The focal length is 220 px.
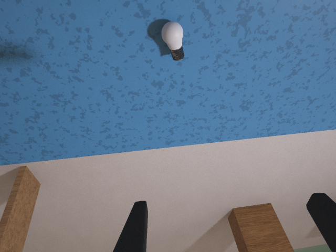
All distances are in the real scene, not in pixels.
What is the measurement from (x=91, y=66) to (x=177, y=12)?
11.1 cm

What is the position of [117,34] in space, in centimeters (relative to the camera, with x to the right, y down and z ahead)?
(-5.3, -9.5, 23.3)

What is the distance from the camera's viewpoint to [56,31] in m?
0.223

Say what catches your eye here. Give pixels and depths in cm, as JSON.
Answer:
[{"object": "bulb", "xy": [174, 39], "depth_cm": 22.3}]

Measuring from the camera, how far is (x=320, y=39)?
27.4cm

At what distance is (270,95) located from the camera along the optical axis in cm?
32.9

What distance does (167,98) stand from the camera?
305 mm

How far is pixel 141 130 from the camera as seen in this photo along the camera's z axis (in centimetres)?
34.2

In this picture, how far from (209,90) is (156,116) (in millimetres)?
83

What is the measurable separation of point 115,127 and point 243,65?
0.640 ft

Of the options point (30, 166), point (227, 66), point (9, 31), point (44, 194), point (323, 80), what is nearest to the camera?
point (9, 31)

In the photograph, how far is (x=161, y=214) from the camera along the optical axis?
7.115 ft

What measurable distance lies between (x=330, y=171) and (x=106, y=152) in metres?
2.312

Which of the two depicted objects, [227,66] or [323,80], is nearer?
[227,66]

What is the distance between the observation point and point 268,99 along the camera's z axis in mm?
334

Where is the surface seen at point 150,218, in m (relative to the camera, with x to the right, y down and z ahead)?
(-0.172, 0.908, 2.200)

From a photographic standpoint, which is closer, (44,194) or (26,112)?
(26,112)

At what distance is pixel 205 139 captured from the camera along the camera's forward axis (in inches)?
15.01
